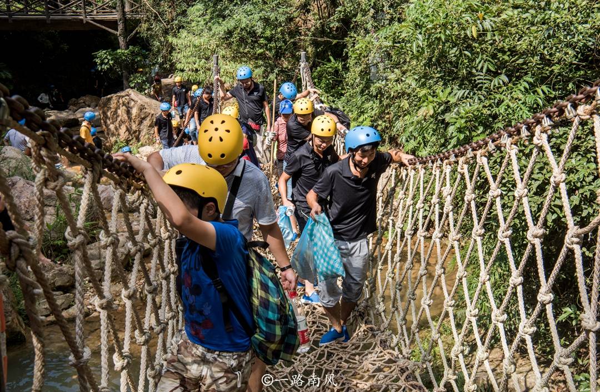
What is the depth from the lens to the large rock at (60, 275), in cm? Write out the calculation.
Edges: (43, 270), (74, 270)
True span across the line of sight ≈ 32.0 cm
Apparent span = 74 − 43 = 31 px
Focal length ≈ 500 px
Depth = focal length × true span / apparent span = 500 × 32.0 / 31 = 516.1 cm
